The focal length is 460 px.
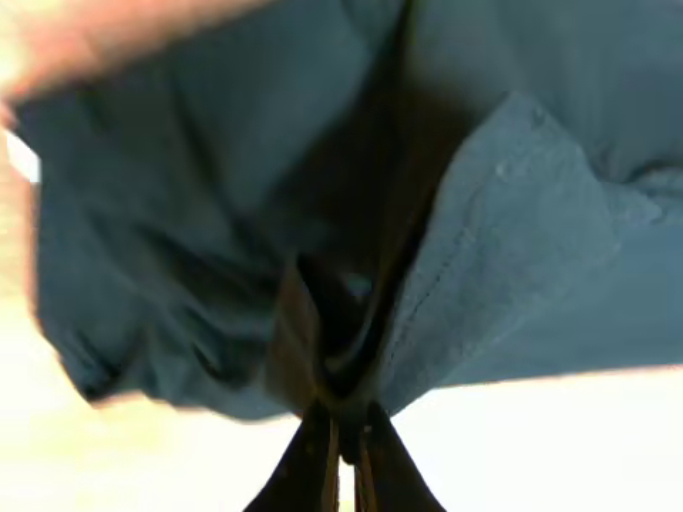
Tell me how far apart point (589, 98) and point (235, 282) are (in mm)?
208

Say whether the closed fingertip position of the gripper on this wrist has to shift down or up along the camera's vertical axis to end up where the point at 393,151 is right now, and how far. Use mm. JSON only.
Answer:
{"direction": "up", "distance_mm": 87}

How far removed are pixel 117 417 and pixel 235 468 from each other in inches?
3.34

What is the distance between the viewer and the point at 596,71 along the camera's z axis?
22.9 cm

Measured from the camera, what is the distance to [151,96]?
0.217 metres

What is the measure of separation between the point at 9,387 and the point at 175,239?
0.488 ft

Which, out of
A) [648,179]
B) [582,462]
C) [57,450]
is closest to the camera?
[648,179]

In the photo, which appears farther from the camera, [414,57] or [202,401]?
[202,401]

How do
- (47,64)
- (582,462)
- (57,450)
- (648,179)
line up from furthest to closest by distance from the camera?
1. (582,462)
2. (57,450)
3. (648,179)
4. (47,64)

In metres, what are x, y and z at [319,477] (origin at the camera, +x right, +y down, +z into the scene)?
(-0.003, 0.030, 0.063)

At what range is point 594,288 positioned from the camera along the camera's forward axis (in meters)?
0.268

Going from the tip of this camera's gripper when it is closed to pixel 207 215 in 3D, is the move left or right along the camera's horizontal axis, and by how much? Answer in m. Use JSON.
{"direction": "left", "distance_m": 0.070}

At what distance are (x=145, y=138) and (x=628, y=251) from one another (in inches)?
10.52

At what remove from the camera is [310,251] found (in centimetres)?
24.3

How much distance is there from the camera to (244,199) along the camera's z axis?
0.778 ft

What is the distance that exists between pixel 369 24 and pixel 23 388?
0.937ft

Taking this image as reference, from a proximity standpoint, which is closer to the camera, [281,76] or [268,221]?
[281,76]

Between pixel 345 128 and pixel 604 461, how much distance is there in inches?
12.03

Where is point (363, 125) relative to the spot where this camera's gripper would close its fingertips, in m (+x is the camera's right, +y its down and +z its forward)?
(0.010, -0.098, 0.133)

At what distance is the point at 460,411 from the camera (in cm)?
30.5

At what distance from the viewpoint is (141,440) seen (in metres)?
0.301

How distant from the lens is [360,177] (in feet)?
0.774

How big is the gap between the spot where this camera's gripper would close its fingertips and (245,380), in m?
0.175

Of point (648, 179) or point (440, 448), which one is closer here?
point (648, 179)

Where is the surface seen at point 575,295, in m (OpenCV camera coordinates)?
(0.138, 0.023, 0.269)

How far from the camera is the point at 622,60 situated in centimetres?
22.7

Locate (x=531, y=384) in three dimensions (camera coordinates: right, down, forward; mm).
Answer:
(124, 84, 299)
